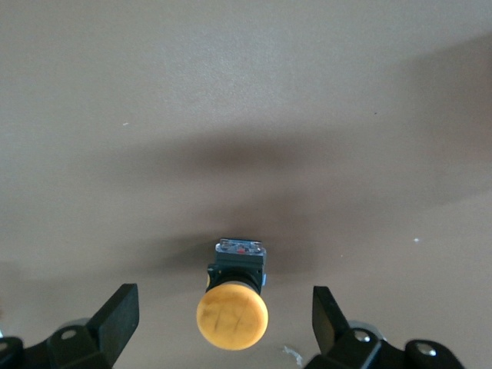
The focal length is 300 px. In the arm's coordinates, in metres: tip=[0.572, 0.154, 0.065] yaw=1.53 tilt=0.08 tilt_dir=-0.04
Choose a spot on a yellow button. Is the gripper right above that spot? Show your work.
Yellow button: at (232, 317)
Where the gripper would land: (228, 293)
Offset right in the image ~ 0.002 m
Offset up in the image ~ -0.009 m
Image right, in the arm's axes = (cos(yaw), sin(yaw)) = (cos(1.53), sin(1.53)) = (0.041, 0.999)
Image up, in the arm's axes = (-sin(yaw), cos(yaw)) = (-0.999, 0.041)
Move = offset right * image right + offset up * image up = 0.002 * (0.041, 0.999) + (-0.009) * (-0.999, 0.041) = (0.009, 0.002) m
Goal = tip + move = (0.572, 0.154) + (0.009, 0.002) = (0.581, 0.156) m
Distance to move = sqrt(0.009**2 + 0.002**2) = 0.009 m
Lined up (within 0.02 m)? 0.009 < 0.02, so yes
